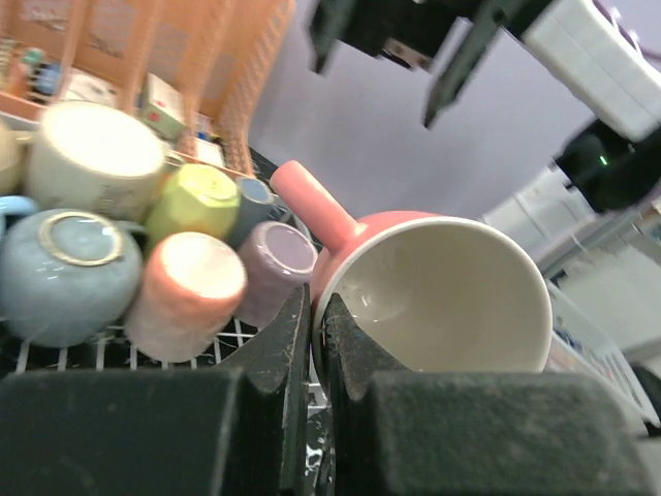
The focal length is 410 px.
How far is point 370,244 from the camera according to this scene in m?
0.13

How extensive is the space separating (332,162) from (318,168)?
3.2cm

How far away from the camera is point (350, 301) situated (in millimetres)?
179

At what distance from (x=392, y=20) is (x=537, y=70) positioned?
0.51 m

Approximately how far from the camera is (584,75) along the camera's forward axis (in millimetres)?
377

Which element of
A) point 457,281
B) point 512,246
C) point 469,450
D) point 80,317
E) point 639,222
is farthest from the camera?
point 639,222

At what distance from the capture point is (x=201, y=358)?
388 mm

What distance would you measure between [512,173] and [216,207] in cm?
61.0

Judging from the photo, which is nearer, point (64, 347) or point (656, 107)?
point (64, 347)

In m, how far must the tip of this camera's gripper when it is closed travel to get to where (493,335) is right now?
0.07

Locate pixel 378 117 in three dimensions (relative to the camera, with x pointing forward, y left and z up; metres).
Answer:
(0.762, -0.105, 0.251)

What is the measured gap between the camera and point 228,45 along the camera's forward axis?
66.0cm

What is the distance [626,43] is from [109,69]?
0.68 metres

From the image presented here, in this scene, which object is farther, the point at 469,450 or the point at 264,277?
the point at 264,277

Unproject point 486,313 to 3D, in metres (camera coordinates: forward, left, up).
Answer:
(0.159, -0.065, -0.025)

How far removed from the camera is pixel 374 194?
2.758 ft

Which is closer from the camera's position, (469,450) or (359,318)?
(469,450)

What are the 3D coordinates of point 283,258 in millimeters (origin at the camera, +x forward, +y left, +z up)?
(410, 40, -8)

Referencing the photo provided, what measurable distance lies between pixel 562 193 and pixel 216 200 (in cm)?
39.2

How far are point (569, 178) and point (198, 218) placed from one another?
1.367 ft

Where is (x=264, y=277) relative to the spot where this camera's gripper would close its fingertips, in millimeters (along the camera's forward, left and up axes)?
(255, 56, -8)

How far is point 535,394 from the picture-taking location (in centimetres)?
3.3

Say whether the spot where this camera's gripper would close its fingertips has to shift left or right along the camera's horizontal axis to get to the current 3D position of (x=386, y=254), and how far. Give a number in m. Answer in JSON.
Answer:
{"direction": "right", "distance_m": 0.029}

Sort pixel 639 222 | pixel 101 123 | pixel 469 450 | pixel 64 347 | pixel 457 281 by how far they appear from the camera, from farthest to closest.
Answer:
pixel 639 222 → pixel 101 123 → pixel 64 347 → pixel 457 281 → pixel 469 450

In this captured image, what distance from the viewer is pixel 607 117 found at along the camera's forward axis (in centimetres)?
40.4

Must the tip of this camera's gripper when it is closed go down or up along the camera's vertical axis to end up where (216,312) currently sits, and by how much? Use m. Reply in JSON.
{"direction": "down", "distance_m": 0.032}

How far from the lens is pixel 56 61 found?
607 millimetres
